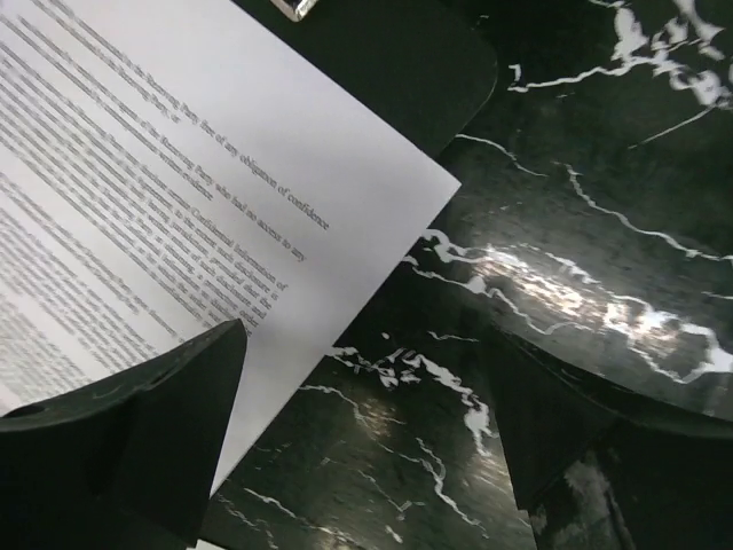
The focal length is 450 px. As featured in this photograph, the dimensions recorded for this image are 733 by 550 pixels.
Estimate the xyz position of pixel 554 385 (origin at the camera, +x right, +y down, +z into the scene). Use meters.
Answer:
(0.040, 0.023, 0.095)

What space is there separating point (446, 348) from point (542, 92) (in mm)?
110

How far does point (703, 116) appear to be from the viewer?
0.167 m

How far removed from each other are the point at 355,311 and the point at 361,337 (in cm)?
1.2

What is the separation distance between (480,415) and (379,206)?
0.096 metres

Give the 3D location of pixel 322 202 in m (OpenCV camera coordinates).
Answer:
(-0.019, -0.032, 0.187)

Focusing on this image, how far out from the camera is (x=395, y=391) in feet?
0.622

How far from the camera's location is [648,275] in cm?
17.2

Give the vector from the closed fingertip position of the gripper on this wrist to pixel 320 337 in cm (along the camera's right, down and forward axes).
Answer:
(-1.9, 0.6, 4.3)

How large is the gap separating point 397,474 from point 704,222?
6.23 inches

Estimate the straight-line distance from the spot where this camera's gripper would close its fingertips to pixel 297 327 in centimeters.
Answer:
5.3

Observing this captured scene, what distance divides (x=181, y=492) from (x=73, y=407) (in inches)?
1.51

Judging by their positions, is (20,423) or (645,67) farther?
(645,67)

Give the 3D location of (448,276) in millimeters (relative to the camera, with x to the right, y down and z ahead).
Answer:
(33, -1, 184)

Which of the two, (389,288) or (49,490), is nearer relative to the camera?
(49,490)

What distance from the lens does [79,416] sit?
0.070m

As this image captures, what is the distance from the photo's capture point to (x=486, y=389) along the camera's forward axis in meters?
0.184

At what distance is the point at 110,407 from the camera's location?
0.076m

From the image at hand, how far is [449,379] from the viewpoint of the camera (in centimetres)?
18.6

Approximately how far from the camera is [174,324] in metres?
0.200

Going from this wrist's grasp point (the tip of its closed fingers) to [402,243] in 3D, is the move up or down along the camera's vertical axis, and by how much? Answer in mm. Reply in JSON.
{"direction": "up", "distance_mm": 34}

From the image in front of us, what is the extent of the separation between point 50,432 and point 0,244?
20.2cm

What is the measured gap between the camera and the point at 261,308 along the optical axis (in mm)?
195

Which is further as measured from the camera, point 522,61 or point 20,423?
point 522,61

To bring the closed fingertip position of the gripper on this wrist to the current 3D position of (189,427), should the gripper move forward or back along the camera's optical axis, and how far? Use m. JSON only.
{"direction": "back", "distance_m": 0.043}
